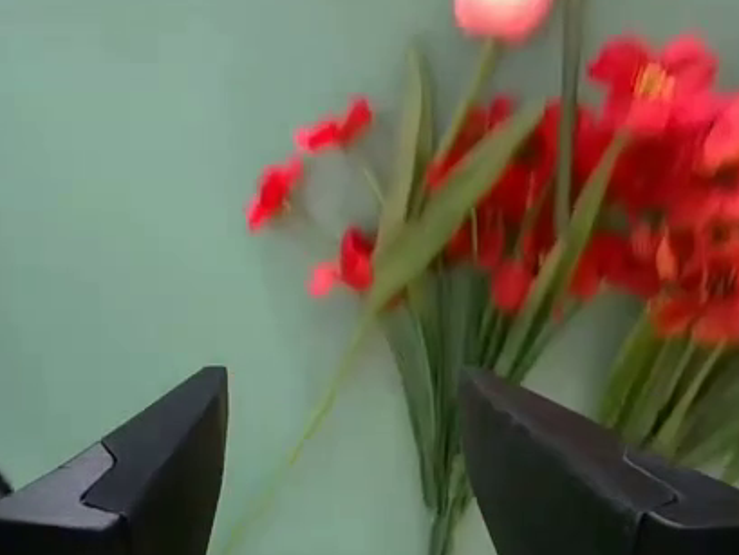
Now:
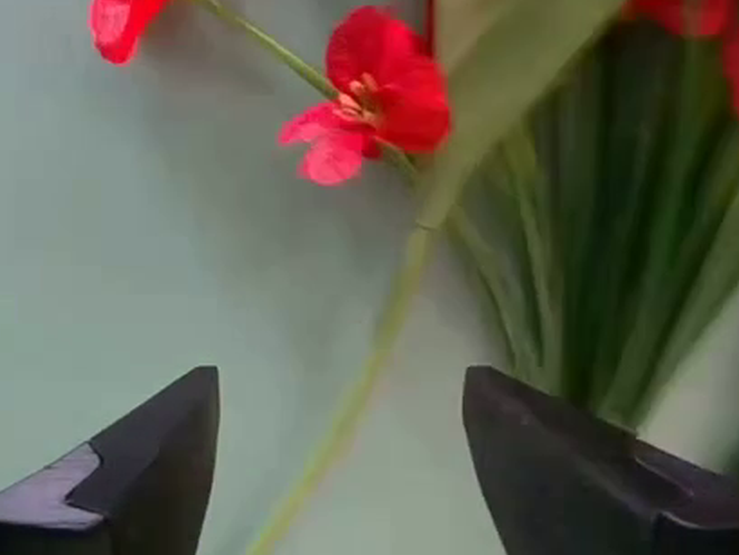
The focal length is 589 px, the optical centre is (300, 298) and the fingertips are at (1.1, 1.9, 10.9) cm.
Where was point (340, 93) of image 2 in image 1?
[336, 259]
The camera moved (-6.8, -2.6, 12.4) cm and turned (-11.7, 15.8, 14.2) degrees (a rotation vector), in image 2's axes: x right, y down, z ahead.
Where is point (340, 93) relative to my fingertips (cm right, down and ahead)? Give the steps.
In image 1: (336, 259)
Lens distortion: small
Corrected for the turn = (336, 259) rotated by (11.7, -15.8, -14.2) degrees = (144, 146)
Disparity in x = 144 − 340 = -196 px
Pixels from centre = 144 − 300 = -156 px
Depth = (focal length × move right − pixels from centre × move ahead) / disparity = (589 × (-6.8) − (-156) × 12.4) / (-196) = (-4005.2 − (-1934.4)) / (-196) = -2070.8 / (-196) = 10.6 cm
Right of the camera = (x − centre x) × depth / focal length = (340 − 300) × 10.6 / 589 = 0.7 cm
Down from the camera = (y − centre y) × depth / focal length = (93 − 298) × 10.6 / 589 = -3.7 cm
Offset = (right, down, depth) − fingertips = (0.7, -3.7, 10.6) − (1.1, 1.9, 10.9) = (-0.4, -5.6, -0.3) cm
Would closing now pinch that exact spot? no
